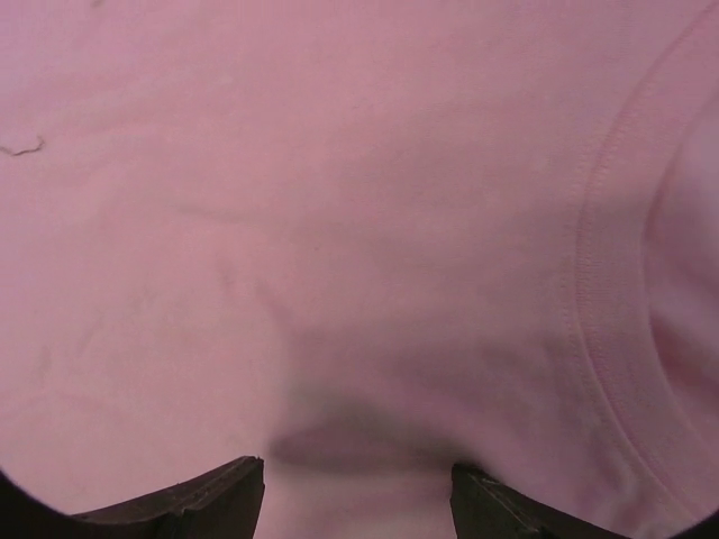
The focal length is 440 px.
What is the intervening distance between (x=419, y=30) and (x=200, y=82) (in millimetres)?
68

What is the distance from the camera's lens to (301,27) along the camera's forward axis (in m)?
0.123

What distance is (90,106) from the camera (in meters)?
0.148

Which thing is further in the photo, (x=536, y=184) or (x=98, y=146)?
(x=98, y=146)

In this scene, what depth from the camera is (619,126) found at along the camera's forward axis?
0.118 metres

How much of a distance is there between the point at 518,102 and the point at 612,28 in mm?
27

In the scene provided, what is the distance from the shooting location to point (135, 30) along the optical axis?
132mm

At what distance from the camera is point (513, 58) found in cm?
11.6

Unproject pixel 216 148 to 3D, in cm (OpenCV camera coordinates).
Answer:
(-4.6, -3.9, 14.5)

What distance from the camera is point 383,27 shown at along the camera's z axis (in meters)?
0.119

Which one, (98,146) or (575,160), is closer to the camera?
(575,160)

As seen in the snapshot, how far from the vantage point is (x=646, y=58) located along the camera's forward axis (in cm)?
11.0

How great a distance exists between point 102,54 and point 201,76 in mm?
34

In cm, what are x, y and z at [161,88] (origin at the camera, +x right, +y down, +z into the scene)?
(-6.2, -5.7, 14.0)

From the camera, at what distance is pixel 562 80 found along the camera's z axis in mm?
116

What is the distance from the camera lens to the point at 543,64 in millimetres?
115

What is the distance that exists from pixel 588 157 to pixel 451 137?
0.126 feet

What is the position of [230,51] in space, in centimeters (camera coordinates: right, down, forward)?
(-3.7, -6.4, 13.0)

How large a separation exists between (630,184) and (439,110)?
57 millimetres

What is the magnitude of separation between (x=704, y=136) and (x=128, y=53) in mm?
166
